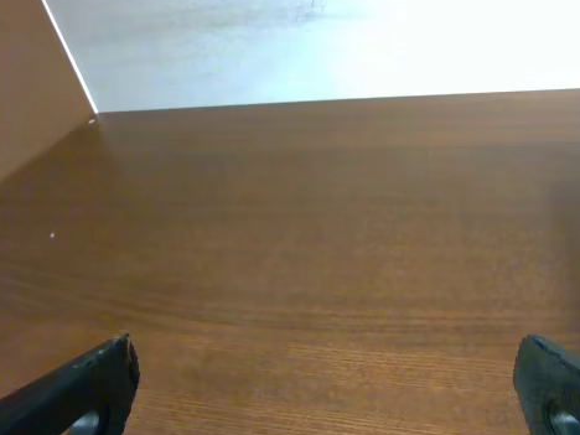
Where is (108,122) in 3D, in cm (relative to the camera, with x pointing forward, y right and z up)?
(68.6, -29.4, 15.6)

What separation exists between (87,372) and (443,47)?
56.9 cm

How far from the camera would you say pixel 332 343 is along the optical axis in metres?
0.28

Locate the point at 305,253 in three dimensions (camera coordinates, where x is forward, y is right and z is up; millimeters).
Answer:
(352, 14, -31)

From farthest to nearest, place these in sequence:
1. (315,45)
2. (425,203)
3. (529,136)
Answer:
(315,45), (529,136), (425,203)

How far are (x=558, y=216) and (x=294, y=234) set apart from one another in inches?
9.23

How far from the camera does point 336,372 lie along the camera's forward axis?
0.844ft

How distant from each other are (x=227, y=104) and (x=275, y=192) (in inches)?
11.26

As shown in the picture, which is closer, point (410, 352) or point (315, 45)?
point (410, 352)

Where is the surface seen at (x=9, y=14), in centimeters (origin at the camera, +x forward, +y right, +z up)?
(58.3, -38.0, 27.7)

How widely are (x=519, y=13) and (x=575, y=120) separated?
0.15 m

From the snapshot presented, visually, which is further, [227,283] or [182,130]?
[182,130]

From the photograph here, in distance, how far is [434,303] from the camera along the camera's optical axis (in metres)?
0.28

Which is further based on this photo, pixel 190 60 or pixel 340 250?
pixel 190 60

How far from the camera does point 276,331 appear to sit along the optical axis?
0.29m

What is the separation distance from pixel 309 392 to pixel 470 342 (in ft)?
0.36

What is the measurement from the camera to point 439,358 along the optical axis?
24.9cm

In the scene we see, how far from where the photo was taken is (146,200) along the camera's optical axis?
469mm

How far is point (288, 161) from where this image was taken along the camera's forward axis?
1.587 ft

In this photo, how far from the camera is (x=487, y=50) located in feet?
1.68

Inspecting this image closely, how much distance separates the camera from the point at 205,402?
0.26 m

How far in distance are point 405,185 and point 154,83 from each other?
46.5cm

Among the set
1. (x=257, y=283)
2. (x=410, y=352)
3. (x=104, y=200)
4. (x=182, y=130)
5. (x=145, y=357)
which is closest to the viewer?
(x=410, y=352)
